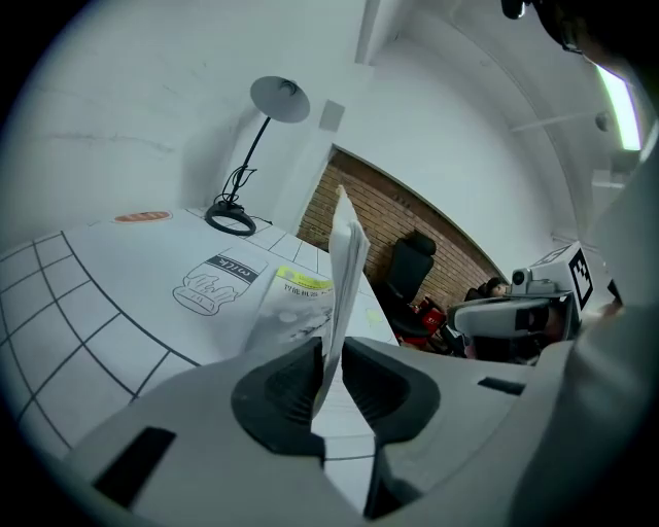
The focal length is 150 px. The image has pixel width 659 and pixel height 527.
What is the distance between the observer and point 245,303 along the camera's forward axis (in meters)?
0.19

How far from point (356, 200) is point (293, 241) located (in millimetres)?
1079

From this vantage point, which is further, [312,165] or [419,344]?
[419,344]

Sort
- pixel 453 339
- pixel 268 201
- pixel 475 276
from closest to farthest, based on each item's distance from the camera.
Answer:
pixel 268 201
pixel 453 339
pixel 475 276

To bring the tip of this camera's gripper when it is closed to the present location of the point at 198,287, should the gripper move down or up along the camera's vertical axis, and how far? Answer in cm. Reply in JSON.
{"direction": "up", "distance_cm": 2.1}

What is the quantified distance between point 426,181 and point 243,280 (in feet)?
5.20

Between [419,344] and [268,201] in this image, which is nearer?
[268,201]

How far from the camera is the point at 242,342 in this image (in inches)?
5.51

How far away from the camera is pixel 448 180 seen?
116.8 centimetres

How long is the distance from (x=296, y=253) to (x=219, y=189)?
0.37 meters

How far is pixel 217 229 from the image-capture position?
32.6 cm

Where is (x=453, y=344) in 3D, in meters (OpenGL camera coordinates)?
(1.291, -0.865, -1.285)

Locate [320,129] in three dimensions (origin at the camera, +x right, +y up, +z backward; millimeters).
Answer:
(-86, 1066, -1012)

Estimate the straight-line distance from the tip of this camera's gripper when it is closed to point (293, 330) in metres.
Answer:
0.09

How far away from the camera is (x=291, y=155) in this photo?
907 mm

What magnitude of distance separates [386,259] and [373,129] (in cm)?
124.3

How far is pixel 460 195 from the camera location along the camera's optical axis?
1211mm

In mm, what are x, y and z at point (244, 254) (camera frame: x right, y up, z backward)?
(-180, 17, -298)

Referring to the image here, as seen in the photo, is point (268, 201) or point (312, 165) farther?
point (312, 165)

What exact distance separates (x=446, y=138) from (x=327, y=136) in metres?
1.12

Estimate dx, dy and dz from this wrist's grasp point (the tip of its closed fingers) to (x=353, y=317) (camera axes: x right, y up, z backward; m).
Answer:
(0.033, -0.048, -0.167)

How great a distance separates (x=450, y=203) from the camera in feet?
4.09

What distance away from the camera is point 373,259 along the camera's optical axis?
159.8cm

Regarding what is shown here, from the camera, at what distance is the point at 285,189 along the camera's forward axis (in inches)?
45.12

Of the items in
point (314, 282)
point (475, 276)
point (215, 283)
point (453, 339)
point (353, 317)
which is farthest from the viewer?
point (475, 276)

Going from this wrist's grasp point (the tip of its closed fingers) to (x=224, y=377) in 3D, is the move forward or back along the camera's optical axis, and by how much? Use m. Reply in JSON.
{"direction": "back", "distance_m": 0.060}

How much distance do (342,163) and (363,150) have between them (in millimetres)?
250
